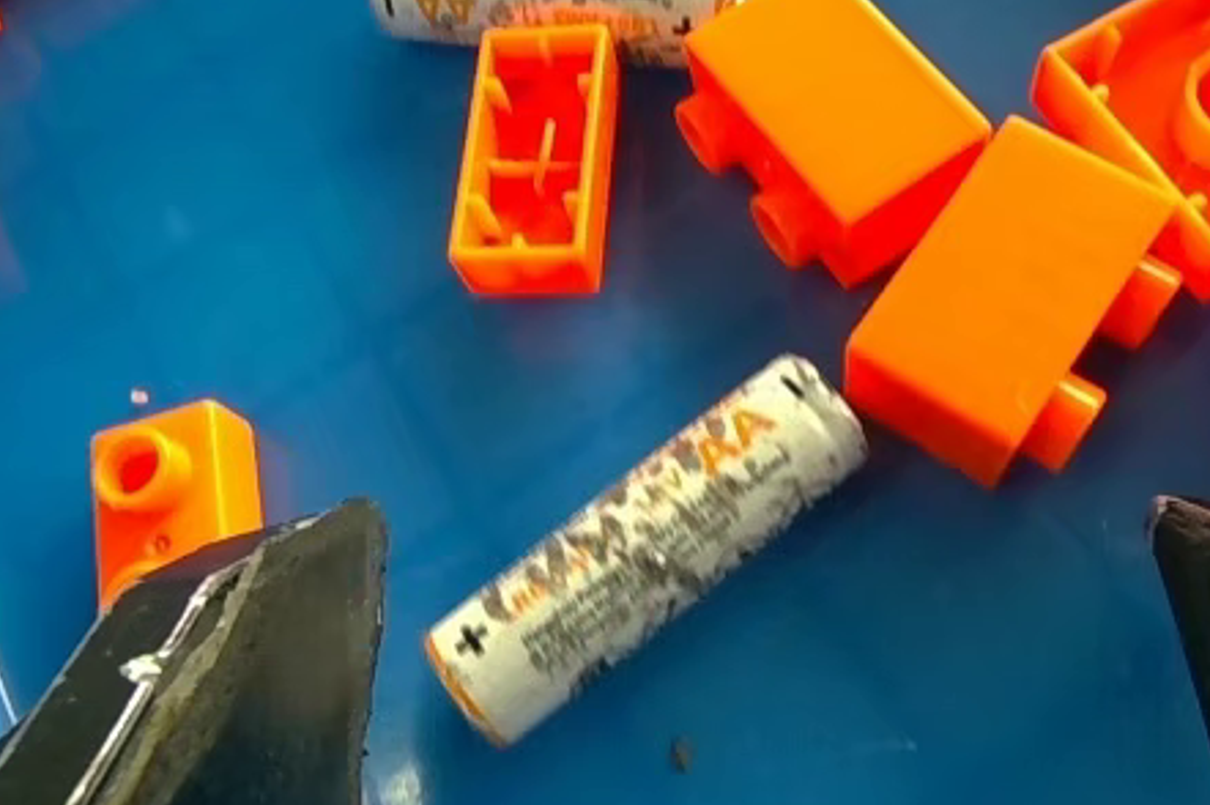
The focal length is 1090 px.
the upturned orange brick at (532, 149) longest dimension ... 3cm
